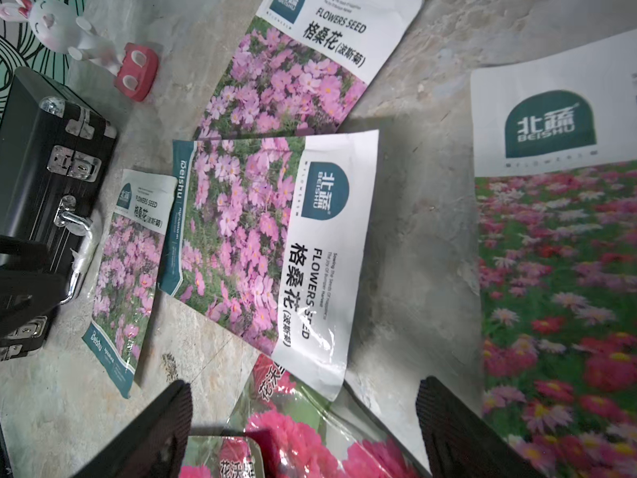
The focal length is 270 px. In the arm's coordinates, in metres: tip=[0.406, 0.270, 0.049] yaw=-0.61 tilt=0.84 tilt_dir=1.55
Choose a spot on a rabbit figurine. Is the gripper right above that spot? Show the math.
Rabbit figurine: pixel (64, 32)
Where the gripper would land: (341, 371)
Error right in the picture ~ -0.245 m
Error up in the picture ~ 0.257 m
Picture right, in the arm's axes = (cos(yaw), sin(yaw)) = (cos(-0.61), sin(-0.61)) = (0.820, -0.573)
Picture up, in the arm's axes = (-sin(yaw), cos(yaw)) = (0.573, 0.820)
Move = error right * picture right + error up * picture up = -0.245 * (0.820, -0.573) + 0.257 * (0.573, 0.820) = (-0.054, 0.351) m
New position = tip + move = (0.406, 0.270) + (-0.054, 0.351) = (0.352, 0.621) m
Distance to move = sqrt((-0.054)**2 + 0.351**2) = 0.355 m
Lined up (within 0.02 m)? 0.355 >= 0.02, so no
